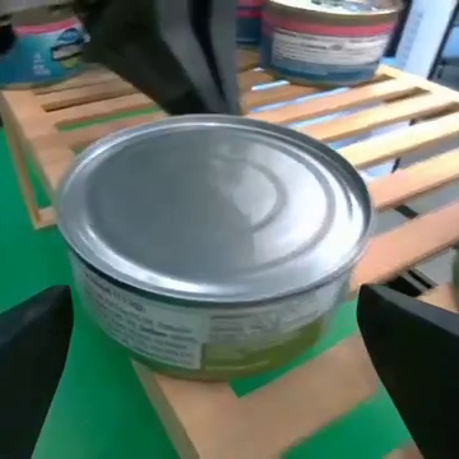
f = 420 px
Query: Estimate the straight-line distance from the gripper tips to the printed label near <168, 332>. Give it in centimetres.
Result: About 1.8 centimetres
Query: In tool terms, how much left/right and up/down until the tool tip points at the tin near <214, 208>? Give it in centimetres.
Result: 0.1 centimetres to the left, 2.2 centimetres up
Query: How far ahead along the tool axis is the tin near <214, 208> from the TCP? Give it in centimetres.
Result: About 1.1 centimetres
